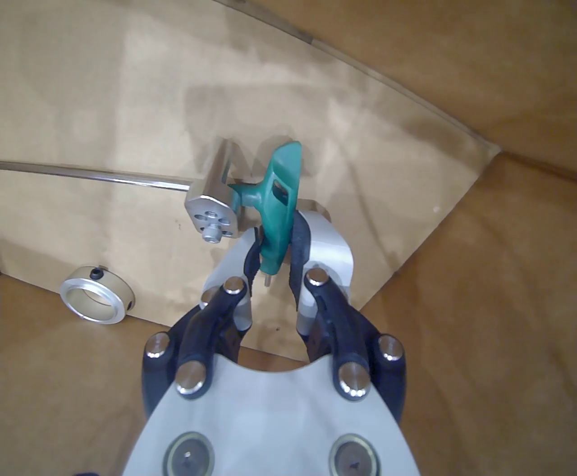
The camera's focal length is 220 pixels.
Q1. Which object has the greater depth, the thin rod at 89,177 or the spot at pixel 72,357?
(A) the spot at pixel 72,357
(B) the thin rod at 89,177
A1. A

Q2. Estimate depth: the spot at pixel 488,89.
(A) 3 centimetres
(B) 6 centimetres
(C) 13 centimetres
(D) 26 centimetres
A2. B

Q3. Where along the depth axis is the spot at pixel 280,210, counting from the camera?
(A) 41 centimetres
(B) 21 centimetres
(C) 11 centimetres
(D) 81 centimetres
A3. C

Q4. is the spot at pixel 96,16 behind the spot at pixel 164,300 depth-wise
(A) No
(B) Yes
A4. A

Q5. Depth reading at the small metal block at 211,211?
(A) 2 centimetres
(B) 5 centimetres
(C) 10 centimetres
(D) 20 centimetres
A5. C

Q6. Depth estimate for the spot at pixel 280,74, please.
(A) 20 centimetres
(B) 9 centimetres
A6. B

